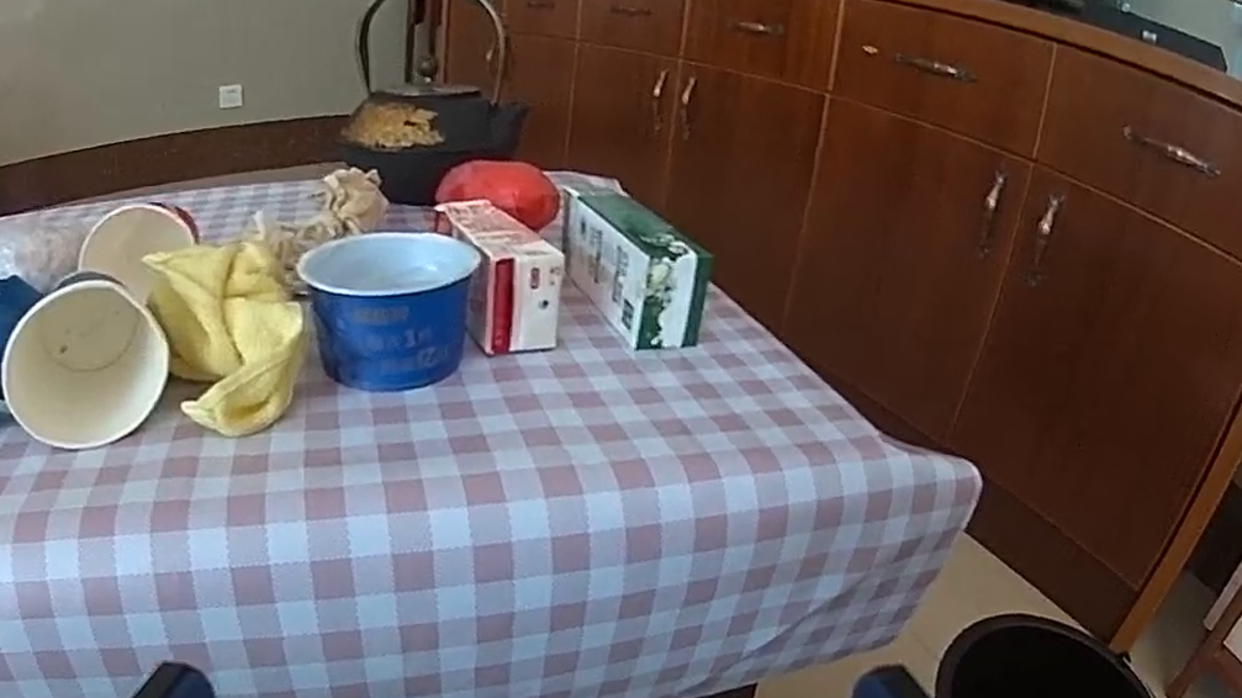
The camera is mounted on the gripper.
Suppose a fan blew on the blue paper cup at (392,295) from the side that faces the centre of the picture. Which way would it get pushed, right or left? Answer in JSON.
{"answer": "left"}

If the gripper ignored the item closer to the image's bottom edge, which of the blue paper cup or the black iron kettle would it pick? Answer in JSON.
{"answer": "the black iron kettle"}

